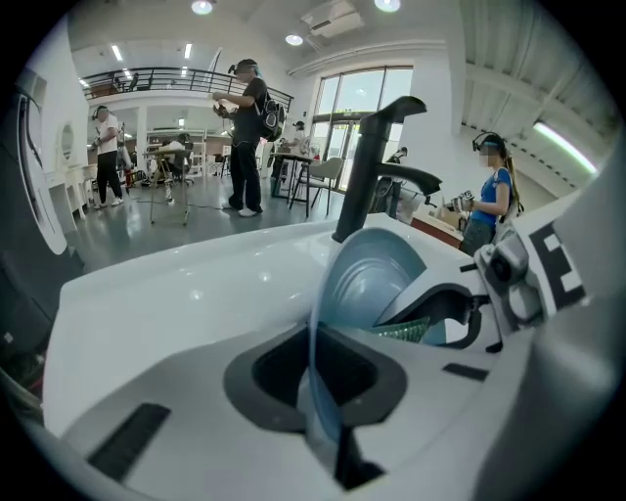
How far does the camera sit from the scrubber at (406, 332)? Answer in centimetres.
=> 10.6
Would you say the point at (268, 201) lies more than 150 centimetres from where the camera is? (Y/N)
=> Y
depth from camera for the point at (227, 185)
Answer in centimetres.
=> 292.7
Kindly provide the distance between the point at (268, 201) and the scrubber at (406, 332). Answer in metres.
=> 2.388
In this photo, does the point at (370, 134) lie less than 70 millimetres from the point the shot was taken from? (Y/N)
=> N
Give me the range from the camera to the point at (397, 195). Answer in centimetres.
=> 253.6
